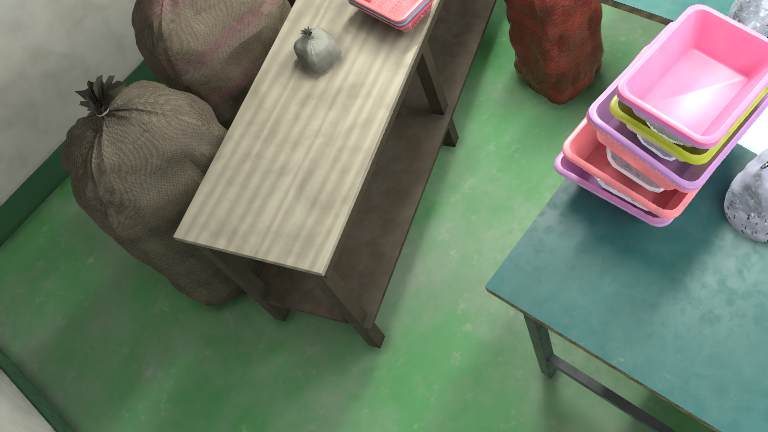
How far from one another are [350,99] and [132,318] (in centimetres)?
140.7

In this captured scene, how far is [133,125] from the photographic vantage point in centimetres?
222.0

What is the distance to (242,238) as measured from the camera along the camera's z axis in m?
2.159

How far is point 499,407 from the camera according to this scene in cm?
243.7

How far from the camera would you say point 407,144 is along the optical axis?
278.8 centimetres

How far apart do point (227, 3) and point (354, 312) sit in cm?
110.8

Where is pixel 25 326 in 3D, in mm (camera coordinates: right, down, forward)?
(-1534, 473, 3153)

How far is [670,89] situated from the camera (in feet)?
5.350

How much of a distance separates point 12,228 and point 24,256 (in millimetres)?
172

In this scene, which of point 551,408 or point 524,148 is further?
point 524,148

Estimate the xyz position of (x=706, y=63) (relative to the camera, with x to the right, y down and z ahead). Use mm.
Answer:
(722, -342, 1650)

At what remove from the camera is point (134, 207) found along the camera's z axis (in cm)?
228.9

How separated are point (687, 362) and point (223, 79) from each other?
1761 mm

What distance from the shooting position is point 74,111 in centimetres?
340.2

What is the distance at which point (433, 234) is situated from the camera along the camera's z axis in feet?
9.260

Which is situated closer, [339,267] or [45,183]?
[339,267]

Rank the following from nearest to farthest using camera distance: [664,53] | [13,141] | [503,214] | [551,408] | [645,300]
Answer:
[664,53] → [645,300] → [551,408] → [503,214] → [13,141]

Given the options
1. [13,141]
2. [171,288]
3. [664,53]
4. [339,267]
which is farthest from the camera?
[13,141]

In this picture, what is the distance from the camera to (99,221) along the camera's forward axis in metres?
2.329

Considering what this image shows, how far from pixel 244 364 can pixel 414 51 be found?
132.2cm

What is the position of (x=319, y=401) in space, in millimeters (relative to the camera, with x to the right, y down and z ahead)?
(-229, 660, 2620)

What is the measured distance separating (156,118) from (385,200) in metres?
0.863
